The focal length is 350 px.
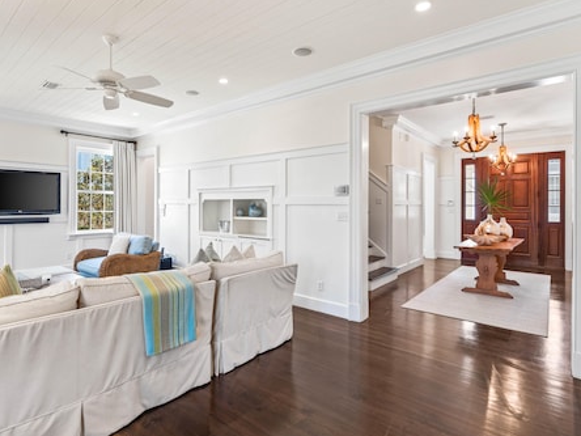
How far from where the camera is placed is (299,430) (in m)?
2.20

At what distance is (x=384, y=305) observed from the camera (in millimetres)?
4798

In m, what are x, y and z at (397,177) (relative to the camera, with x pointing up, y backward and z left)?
(0.76, -6.61, -1.94)

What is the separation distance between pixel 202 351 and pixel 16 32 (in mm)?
3353

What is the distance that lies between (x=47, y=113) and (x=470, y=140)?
265 inches

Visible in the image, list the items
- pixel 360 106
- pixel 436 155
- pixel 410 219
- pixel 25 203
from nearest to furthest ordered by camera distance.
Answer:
1. pixel 360 106
2. pixel 25 203
3. pixel 410 219
4. pixel 436 155

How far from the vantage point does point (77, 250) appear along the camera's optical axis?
6.44 metres

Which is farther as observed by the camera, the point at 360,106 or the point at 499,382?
the point at 360,106

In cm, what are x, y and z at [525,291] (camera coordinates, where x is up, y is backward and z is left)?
(-110, -556, -352)

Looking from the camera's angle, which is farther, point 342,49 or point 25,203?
point 25,203

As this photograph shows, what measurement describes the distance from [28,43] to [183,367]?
3.46 m

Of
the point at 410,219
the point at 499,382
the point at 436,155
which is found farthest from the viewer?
the point at 436,155

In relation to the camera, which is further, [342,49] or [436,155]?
[436,155]

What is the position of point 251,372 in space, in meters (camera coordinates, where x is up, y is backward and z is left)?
(-1.27, -2.90, 0.33)

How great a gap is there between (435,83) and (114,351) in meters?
3.61

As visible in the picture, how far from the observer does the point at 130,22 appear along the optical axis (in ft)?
9.73

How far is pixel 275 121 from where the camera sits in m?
4.92

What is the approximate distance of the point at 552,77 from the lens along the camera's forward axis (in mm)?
3058

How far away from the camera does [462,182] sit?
27.8ft

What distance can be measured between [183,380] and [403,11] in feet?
11.1

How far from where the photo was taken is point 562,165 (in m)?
7.51

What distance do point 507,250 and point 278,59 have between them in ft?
13.4

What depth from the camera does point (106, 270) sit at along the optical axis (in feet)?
12.7
